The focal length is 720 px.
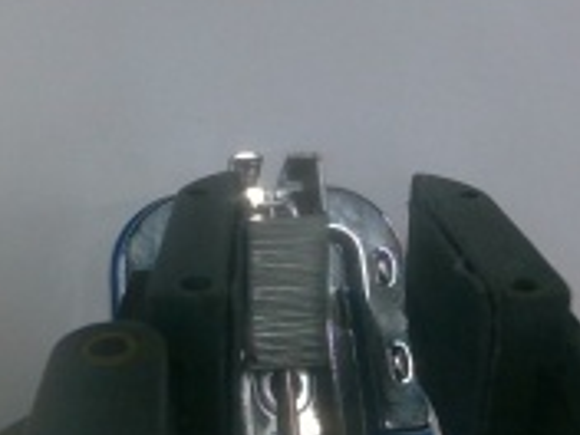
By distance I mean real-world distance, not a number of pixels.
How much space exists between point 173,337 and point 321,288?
27 millimetres

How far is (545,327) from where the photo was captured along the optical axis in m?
0.072

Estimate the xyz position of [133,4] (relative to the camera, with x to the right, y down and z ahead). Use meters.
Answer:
(-0.037, -0.050, 0.167)

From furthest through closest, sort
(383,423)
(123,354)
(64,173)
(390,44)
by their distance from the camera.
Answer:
(390,44)
(64,173)
(383,423)
(123,354)

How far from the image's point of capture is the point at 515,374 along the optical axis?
7.3cm

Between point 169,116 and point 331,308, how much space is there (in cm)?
7.6

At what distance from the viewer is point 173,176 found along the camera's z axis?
153 millimetres

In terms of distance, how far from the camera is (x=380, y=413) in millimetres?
124

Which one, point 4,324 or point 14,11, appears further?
point 14,11

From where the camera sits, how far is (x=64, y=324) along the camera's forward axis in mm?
140

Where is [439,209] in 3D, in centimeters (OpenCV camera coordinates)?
(1.8, -0.1, 8.8)

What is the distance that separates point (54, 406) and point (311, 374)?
0.041 m

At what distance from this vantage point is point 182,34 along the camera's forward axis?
16.5 centimetres

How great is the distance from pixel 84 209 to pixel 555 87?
11.3 centimetres

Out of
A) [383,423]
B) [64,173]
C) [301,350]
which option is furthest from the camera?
[64,173]

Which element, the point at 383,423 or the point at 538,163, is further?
the point at 538,163

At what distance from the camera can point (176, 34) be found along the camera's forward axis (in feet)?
0.541

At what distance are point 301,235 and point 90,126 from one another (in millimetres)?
78

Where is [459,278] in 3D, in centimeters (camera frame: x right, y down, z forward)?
(1.8, 0.6, 7.8)

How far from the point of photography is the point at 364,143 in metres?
0.161

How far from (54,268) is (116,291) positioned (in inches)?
0.59

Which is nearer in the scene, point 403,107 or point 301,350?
point 301,350

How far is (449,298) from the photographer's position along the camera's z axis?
81mm
